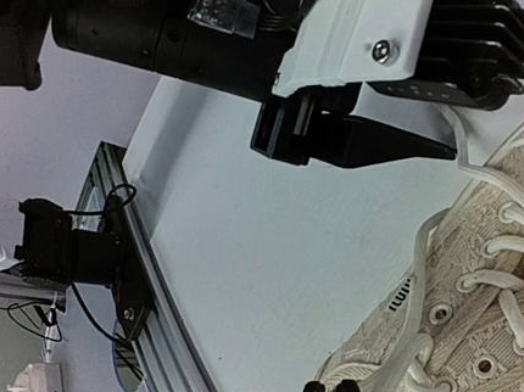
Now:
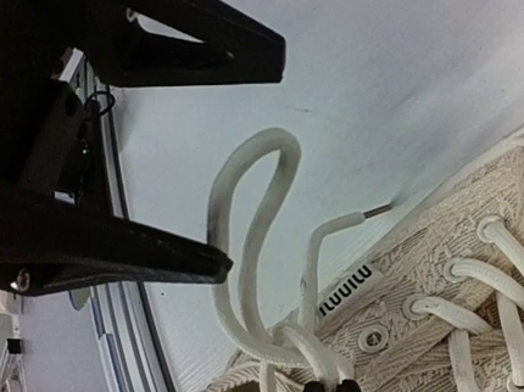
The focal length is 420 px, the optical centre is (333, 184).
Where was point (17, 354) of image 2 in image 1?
out of view
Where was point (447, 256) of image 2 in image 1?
[481, 240]
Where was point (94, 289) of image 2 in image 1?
[146, 369]
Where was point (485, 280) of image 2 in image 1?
[514, 248]
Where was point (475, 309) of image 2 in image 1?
[513, 272]
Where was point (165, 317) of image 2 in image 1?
[225, 379]
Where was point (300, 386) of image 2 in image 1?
[389, 369]
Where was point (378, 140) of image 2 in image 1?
[398, 177]
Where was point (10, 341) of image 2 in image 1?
out of view
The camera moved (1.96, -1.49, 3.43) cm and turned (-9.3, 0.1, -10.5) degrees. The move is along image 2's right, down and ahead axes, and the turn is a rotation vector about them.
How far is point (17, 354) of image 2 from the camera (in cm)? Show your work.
Same point in image 1: out of view, so can't triangulate
Depth ~ 58.4 cm
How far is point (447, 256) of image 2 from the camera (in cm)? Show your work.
Same point in image 1: (481, 240)
Lens distortion: too large to triangulate
Depth ~ 12.2 cm
